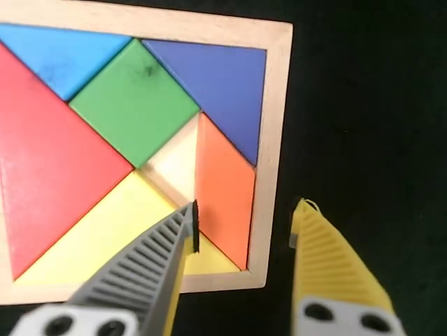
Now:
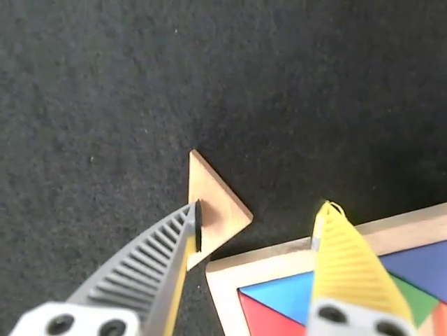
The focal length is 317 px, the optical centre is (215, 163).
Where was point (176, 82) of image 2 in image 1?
out of view
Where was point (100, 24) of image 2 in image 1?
out of view
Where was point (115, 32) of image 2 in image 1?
out of view
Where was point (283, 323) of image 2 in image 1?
[40, 89]
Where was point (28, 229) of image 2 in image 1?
out of view
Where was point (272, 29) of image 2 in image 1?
out of view
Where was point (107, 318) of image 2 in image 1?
on the gripper
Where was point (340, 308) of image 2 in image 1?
on the gripper
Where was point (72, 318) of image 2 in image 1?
on the gripper
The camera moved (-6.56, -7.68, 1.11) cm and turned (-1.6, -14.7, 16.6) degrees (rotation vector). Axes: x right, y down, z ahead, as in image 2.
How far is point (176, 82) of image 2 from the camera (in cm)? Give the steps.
In image 1: out of view, so can't triangulate
Estimated depth ≈ 11.3 cm
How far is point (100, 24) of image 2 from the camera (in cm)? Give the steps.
In image 1: out of view, so can't triangulate
Estimated depth ≈ 11.0 cm
